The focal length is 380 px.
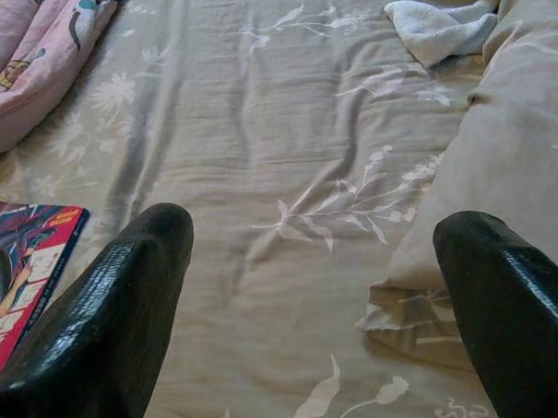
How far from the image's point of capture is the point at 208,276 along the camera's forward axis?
39.7 cm

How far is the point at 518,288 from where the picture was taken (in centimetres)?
6.6

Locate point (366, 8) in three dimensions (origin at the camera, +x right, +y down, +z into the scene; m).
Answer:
(0.145, -0.331, 0.599)

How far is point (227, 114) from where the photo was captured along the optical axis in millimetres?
528

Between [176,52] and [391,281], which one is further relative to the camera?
[176,52]

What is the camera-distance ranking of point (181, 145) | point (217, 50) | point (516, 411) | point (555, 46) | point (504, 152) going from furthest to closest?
1. point (217, 50)
2. point (181, 145)
3. point (555, 46)
4. point (504, 152)
5. point (516, 411)

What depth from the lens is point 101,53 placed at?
0.64 metres

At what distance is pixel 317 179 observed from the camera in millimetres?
446

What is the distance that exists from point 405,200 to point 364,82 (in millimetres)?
203

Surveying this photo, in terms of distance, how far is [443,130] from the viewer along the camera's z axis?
1.498ft

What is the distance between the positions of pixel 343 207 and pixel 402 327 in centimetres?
14.5

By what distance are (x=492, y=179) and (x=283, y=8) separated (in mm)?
500

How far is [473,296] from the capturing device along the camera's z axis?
3.29 inches

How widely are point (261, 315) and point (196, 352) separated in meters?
0.07

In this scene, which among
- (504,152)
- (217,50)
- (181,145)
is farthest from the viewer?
(217,50)

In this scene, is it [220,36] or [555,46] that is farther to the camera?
[220,36]

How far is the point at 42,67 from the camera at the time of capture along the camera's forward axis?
575mm

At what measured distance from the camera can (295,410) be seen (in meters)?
0.32

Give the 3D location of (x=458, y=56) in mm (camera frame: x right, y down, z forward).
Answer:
(255, -217, 511)

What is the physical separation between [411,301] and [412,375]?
0.204 feet

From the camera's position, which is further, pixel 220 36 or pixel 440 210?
pixel 220 36

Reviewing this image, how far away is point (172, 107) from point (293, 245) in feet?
0.97

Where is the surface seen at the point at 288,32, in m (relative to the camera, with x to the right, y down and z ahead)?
(0.015, -0.291, 0.604)
